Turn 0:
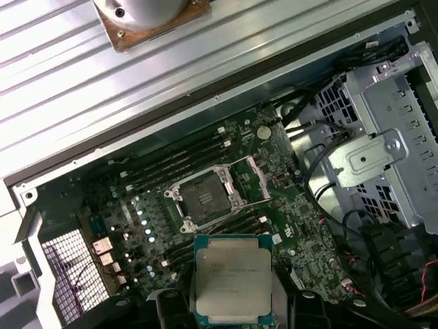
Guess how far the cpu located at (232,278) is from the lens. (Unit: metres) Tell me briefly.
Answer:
About 0.152 m from the camera.
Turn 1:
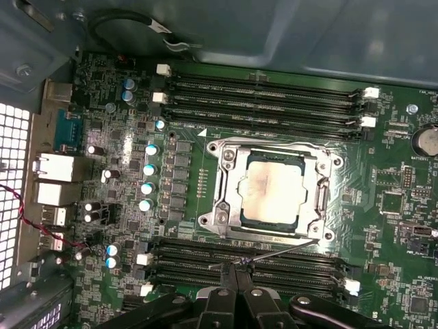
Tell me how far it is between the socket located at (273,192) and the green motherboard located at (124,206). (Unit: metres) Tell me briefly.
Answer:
approx 0.114 m
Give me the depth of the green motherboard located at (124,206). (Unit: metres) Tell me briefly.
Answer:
Somewhere near 0.210 m.
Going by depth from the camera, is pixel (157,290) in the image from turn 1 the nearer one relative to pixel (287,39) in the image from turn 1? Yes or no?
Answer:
No
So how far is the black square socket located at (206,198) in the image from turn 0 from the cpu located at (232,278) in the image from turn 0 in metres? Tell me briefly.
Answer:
They're about 0.235 m apart.
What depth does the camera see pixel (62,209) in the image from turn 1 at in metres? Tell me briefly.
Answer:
Somewhere near 0.195 m.
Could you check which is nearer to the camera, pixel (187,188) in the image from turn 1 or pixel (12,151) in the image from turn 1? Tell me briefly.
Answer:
Pixel (12,151) in the image from turn 1 is the nearer one.
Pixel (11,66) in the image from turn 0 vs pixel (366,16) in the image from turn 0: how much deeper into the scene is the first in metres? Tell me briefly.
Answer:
0.172 m behind.
